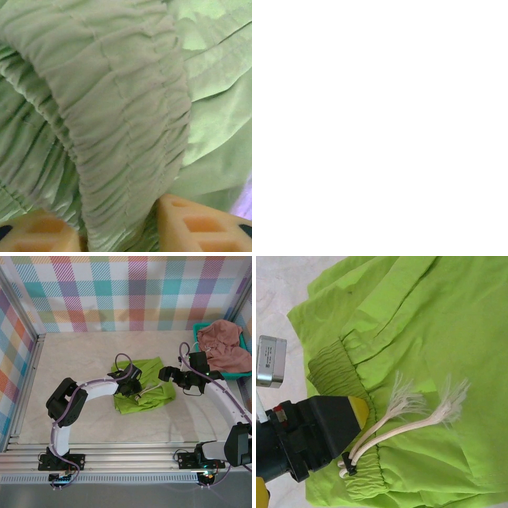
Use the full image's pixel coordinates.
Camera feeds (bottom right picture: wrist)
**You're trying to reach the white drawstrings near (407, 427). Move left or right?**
right

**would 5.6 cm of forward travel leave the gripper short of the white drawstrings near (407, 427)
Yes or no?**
Yes.

